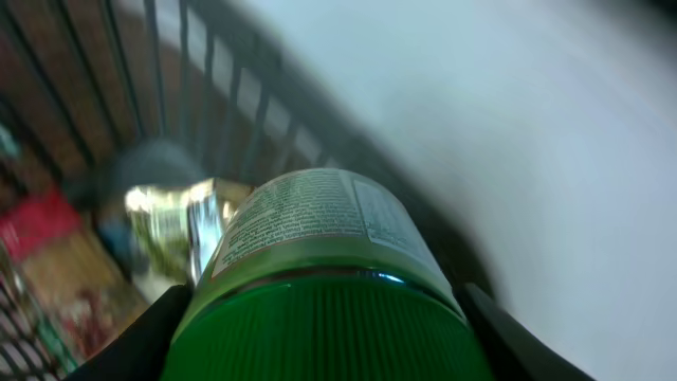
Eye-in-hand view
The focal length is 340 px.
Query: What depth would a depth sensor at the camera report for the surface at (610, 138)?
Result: 275 mm.
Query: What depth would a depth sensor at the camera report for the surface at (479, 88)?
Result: 312 mm.
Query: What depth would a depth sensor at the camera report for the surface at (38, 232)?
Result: 329 mm.
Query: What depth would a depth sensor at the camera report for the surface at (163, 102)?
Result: 402 mm.
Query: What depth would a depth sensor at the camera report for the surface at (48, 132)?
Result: 342 mm.
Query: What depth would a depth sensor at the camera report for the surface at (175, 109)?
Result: 411 mm.
